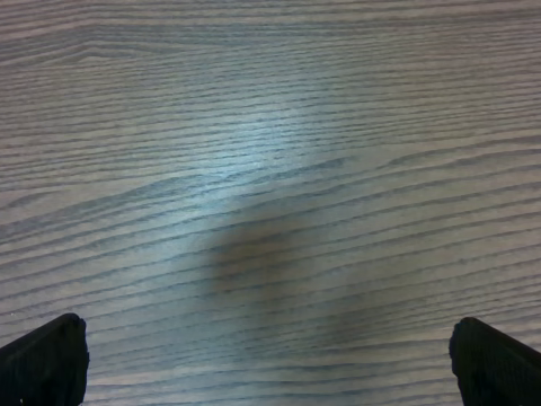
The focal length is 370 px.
camera depth of the spot at pixel 427,128 - 23.6 centimeters.
Distance (the spot at pixel 406,44, the spot at pixel 436,187) - 9.6 centimeters.
sensor-to-spot at pixel 281,323 distance - 23.3 centimeters.
distance between the spot at pixel 427,128 and the spot at pixel 366,137 - 4.1 centimeters.
the spot at pixel 293,293 camera distance - 23.4 centimeters.
camera depth of the spot at pixel 411,214 - 23.6 centimeters.
distance from camera to the spot at pixel 436,187 - 23.6 centimeters.
